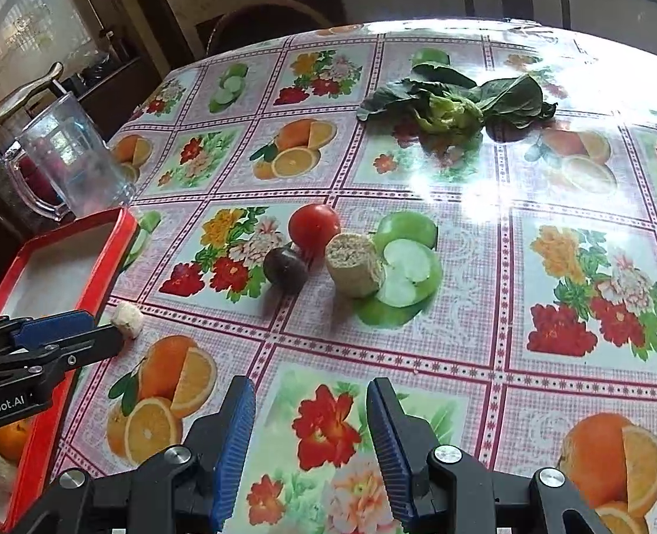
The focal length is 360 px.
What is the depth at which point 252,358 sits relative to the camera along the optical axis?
0.195m

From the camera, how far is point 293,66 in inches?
15.40

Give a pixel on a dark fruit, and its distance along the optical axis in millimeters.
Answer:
(285,269), 206 millimeters

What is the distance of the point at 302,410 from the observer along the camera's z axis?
6.66 inches

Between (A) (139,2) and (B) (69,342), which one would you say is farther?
(A) (139,2)

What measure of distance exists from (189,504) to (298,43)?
48.3 cm

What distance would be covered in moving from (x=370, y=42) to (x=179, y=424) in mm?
426

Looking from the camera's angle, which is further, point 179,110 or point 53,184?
point 179,110

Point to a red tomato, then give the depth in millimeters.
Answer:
(313, 228), 215 millimeters

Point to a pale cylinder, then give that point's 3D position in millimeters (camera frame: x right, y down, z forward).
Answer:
(354, 265), at (13, -1, 180)

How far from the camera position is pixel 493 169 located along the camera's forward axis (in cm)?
24.4

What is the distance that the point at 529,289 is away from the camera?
179 millimetres

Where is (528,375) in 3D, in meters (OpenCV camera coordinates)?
(0.098, 0.050, 0.151)

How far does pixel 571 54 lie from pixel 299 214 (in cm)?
37.1

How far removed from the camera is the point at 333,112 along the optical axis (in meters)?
0.340

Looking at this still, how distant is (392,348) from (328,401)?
1.66 inches

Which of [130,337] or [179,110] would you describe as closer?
[130,337]

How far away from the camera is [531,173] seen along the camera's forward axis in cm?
23.2

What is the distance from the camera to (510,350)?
16.2cm

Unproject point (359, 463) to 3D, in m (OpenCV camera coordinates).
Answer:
(0.015, 0.087, 0.146)
